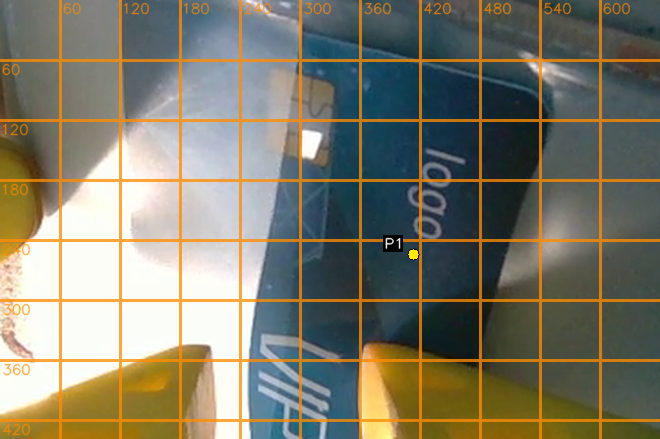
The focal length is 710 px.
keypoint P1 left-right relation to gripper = Right.
